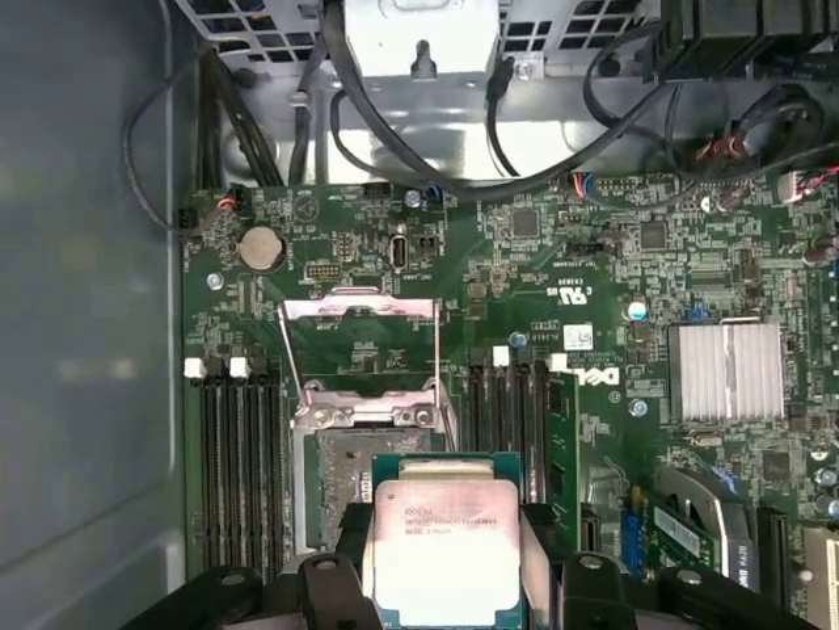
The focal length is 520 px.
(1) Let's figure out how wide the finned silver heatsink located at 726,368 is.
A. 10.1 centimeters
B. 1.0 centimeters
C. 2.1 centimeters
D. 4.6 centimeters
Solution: D.
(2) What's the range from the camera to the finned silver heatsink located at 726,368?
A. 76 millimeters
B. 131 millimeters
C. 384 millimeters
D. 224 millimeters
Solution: D.
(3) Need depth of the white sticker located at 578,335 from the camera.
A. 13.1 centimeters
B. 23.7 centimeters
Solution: B.
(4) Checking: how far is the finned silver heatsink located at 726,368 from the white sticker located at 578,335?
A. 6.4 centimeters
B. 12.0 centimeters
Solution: A.
